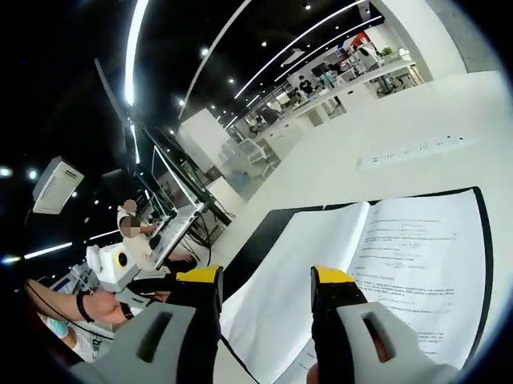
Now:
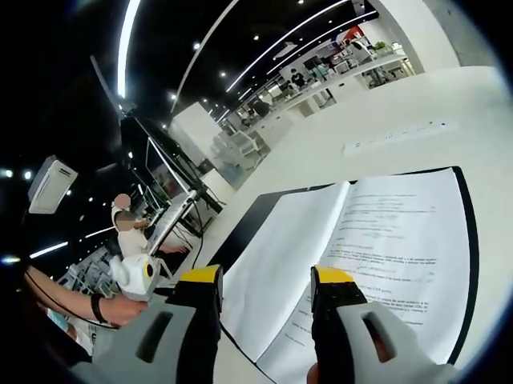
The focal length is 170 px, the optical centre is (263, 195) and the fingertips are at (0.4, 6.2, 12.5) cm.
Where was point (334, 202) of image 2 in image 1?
[354, 226]
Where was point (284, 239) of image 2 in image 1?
[300, 262]
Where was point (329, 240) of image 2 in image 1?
[348, 268]
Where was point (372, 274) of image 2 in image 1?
[392, 306]
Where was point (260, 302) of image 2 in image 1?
[274, 329]
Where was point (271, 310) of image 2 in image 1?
[284, 337]
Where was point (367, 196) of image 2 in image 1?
[389, 221]
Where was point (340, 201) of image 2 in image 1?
[360, 224]
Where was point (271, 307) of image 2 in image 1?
[284, 335]
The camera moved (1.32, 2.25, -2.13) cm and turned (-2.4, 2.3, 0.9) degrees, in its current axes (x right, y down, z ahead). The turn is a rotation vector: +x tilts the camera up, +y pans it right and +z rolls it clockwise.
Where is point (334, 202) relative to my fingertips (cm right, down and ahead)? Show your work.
In image 1: (354, 226)
Lens distortion: too large to triangulate
Depth by eye ≈ 25.6 cm
Right of the camera ≈ 11.5 cm
Down from the camera ≈ 1.2 cm
Offset = (right, down, depth) - fingertips = (11.5, 1.2, 25.6) - (0.4, 6.2, 12.5) = (11.1, -5.0, 13.1) cm
If I closed now, would that point be between the fingertips? no
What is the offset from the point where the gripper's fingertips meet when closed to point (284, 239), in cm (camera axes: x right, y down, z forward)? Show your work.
In image 1: (300, 262)
Lens distortion: too large to triangulate
Depth by eye ≈ 28.0 cm
Right of the camera ≈ 3.7 cm
Down from the camera ≈ 7.5 cm
Offset = (right, down, depth) - fingertips = (3.7, 7.5, 28.0) - (0.4, 6.2, 12.5) = (3.3, 1.3, 15.5) cm
If I closed now, would that point be between the fingertips? no
